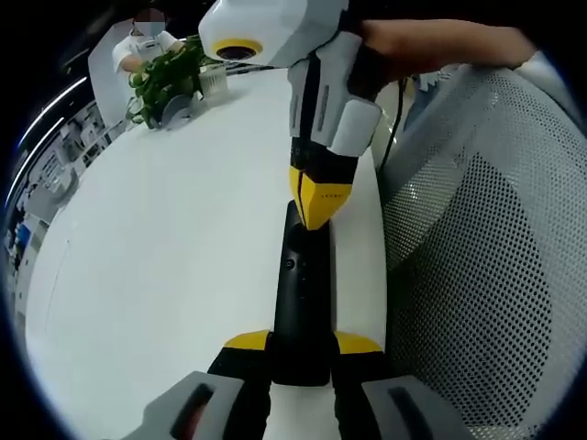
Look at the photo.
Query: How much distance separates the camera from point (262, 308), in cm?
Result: Around 13.3 cm.
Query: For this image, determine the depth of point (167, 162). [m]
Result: Somewhere near 0.261 m.
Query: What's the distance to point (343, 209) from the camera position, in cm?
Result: The camera is 18.4 cm from point (343, 209).
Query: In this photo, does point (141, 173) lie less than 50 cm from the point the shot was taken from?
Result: yes
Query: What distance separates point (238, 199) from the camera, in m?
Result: 0.196 m.
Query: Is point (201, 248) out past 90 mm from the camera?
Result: yes
